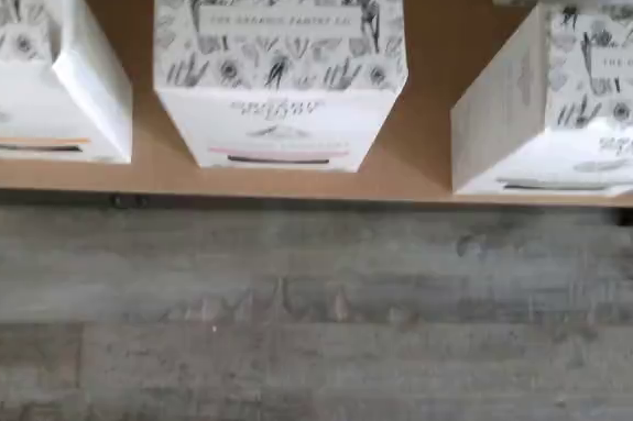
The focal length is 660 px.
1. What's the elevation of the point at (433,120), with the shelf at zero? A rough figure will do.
0 cm
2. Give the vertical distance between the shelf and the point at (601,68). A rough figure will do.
19 cm
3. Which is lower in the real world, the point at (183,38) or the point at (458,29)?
the point at (458,29)
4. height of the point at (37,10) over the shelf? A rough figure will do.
19 cm
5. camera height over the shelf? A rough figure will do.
49 cm
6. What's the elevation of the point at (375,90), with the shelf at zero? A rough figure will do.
18 cm
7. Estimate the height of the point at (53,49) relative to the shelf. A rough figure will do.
18 cm
